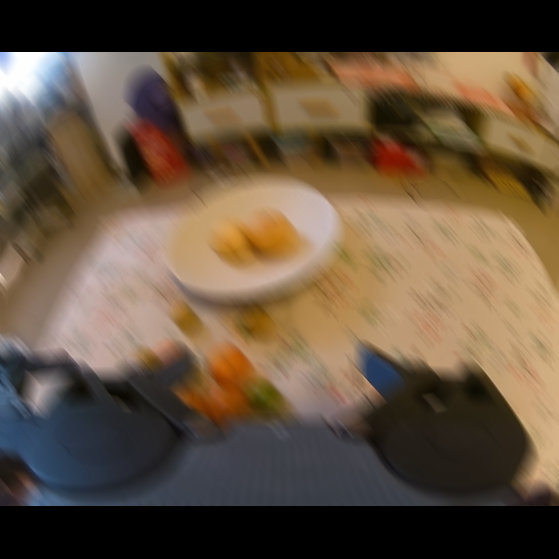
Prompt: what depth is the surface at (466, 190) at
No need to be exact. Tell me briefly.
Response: 87 centimetres from the camera.

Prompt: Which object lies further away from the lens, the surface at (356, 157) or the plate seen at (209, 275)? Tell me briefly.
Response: The surface at (356, 157), it's more distant.

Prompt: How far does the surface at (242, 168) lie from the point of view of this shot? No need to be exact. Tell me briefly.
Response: Somewhere near 114 centimetres.

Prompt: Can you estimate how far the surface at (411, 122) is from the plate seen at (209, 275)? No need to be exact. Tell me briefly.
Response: Straight line: 101 centimetres.

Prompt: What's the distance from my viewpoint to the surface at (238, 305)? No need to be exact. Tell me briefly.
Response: It's about 29 centimetres away.

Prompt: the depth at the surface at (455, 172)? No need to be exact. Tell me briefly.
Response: The surface at (455, 172) sits about 93 centimetres away.

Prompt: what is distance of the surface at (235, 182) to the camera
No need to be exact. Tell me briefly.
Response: Roughly 108 centimetres.

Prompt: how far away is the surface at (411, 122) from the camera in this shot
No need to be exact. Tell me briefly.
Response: About 76 centimetres from the camera.

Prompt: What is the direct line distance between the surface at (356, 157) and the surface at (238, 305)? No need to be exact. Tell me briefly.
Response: Somewhere around 102 centimetres.

